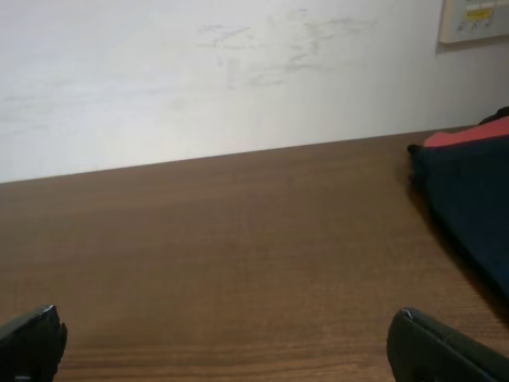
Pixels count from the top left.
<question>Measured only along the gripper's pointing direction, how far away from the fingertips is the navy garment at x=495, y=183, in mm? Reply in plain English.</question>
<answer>286 millimeters or so.</answer>
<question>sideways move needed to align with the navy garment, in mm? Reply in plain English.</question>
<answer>Just about 296 millimeters to the right.</answer>
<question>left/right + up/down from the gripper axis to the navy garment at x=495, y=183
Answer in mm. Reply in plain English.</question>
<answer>Move the gripper 296 millimeters to the right and 77 millimeters down.</answer>
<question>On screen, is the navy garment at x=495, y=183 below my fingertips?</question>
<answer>No.</answer>
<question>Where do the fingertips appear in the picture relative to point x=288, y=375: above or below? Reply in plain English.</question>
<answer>The fingertips appear above point x=288, y=375 in the picture.</answer>
